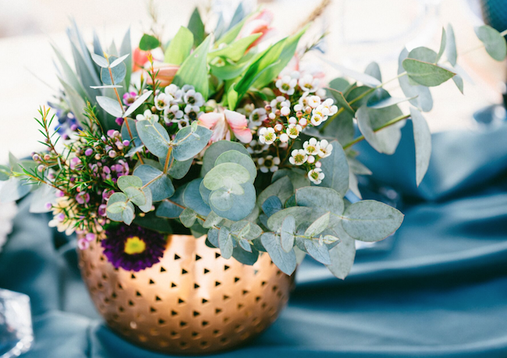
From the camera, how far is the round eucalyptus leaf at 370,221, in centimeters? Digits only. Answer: 48.1
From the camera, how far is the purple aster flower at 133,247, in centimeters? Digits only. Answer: 54.9
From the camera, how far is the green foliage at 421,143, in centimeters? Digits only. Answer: 51.7
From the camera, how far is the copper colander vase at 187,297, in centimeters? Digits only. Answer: 56.9
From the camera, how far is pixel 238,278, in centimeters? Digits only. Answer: 57.4
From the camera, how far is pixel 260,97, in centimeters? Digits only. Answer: 56.9
